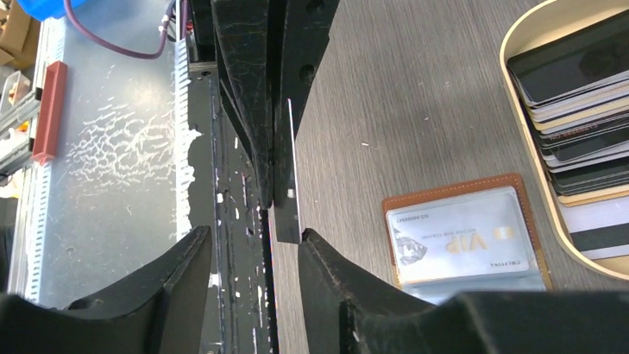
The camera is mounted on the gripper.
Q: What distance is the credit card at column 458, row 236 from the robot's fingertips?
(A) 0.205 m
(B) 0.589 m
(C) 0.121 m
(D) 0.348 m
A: A
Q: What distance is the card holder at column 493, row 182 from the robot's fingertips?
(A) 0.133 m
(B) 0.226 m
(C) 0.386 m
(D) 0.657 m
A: B
